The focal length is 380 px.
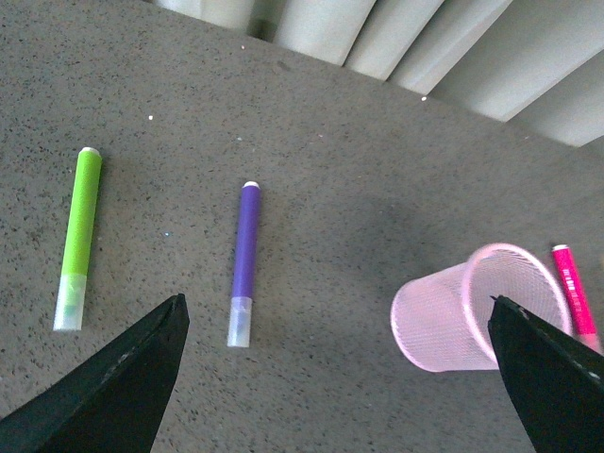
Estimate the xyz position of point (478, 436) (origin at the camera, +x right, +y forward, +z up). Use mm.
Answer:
(147, 309, -170)

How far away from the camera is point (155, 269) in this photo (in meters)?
0.27

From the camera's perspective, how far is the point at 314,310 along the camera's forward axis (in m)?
0.30

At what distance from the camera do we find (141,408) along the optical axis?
7.7 cm

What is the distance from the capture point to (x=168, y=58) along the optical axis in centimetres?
34.8

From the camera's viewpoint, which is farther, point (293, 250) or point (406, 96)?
point (406, 96)

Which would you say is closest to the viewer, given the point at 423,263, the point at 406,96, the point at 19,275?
the point at 19,275

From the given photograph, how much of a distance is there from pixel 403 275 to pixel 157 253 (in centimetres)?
21.2

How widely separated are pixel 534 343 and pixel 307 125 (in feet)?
1.06

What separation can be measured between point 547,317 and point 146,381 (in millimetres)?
275

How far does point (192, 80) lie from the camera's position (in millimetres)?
348

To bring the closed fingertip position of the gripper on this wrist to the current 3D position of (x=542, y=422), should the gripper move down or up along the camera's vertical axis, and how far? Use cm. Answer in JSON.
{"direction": "down", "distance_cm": 2.0}

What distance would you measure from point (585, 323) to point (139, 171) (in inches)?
18.15

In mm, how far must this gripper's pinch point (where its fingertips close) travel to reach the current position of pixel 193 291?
198

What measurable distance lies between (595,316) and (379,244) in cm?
27.2

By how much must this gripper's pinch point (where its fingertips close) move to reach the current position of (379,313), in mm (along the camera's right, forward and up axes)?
(58, 219, -48)

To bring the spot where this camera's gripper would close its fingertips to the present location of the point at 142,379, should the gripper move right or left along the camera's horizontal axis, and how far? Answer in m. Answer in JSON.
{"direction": "left", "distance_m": 0.042}

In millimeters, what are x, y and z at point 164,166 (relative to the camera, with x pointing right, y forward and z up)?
(-112, 306, 53)

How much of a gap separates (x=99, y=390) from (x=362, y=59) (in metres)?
0.43

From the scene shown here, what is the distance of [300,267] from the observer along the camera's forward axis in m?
0.31

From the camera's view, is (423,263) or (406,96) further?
(406,96)

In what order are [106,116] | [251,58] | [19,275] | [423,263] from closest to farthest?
[19,275] → [106,116] → [423,263] → [251,58]

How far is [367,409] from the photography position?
28.7 cm

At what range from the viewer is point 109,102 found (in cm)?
31.2

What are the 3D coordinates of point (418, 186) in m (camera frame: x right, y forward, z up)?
(0.122, 0.393, 0.048)

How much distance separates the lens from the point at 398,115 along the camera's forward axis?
16.71 inches

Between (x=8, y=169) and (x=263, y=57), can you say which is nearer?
(x=8, y=169)
